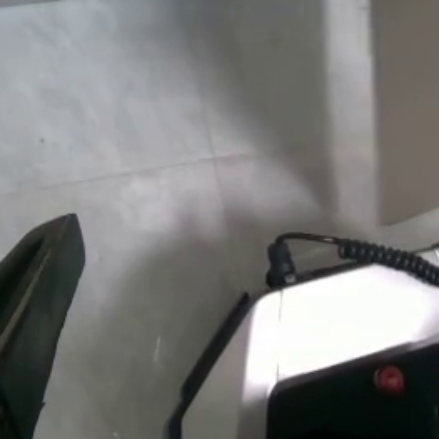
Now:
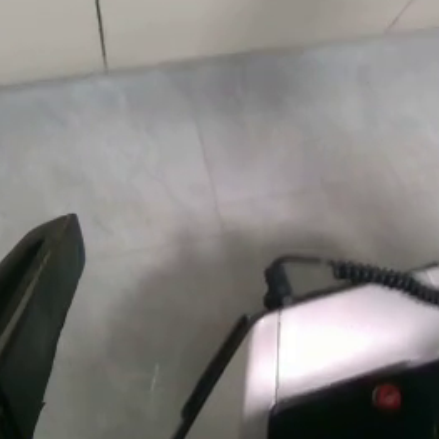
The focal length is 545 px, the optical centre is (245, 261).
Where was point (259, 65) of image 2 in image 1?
out of view
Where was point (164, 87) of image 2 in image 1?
[155, 7]
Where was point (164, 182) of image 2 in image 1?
[155, 105]
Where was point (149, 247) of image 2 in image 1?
[139, 170]
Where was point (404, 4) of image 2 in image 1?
out of view
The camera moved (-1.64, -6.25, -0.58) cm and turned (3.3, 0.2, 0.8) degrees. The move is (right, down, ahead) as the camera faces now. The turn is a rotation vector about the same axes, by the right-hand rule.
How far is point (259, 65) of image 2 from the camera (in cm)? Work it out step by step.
Match in image 1: out of view, so can't triangulate
Estimated depth ≈ 84.8 cm
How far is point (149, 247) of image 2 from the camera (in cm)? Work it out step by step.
Match in image 1: (139, 170)
Lens distortion: small
Corrected for the turn = (139, 170) rotated by (-3.3, -0.2, -0.8) degrees = (137, 203)
Disparity in y = 203 - 247 = -44 px
Pixels from centre = 203 - 261 = -58 px
Depth = (focal length * move down - pixels from centre * move ahead) / disparity = (545 * (-6.25) - (-58) * (-0.58)) / (-44) = (-3406.25 - 33.64) / (-44) = -3439.89 / (-44) = 78.2 cm
